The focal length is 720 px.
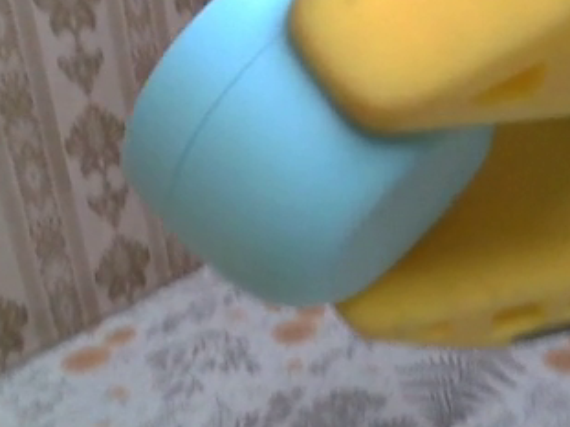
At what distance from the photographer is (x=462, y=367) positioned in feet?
1.859

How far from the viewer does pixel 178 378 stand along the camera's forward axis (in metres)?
0.603

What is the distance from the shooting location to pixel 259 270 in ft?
0.239

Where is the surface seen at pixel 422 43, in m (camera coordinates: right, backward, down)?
(0.012, -0.059, -0.014)

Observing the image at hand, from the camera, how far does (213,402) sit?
0.568 metres

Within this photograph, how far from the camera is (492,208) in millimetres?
103

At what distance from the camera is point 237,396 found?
0.571m

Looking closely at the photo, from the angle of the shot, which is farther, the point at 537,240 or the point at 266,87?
the point at 537,240

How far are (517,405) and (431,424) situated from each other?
0.220ft

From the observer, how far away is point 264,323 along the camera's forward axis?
670 mm

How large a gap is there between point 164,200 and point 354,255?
0.020m

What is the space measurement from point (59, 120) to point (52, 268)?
0.140 meters

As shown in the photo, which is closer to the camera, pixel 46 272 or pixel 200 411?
pixel 200 411

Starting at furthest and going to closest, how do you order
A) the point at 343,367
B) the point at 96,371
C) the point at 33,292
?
1. the point at 33,292
2. the point at 96,371
3. the point at 343,367

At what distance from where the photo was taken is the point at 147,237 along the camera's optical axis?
779 millimetres

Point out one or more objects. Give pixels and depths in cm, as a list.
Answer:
- charging case [259, 158]: 6.7 cm

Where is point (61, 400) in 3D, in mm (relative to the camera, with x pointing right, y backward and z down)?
(-176, -594, 149)
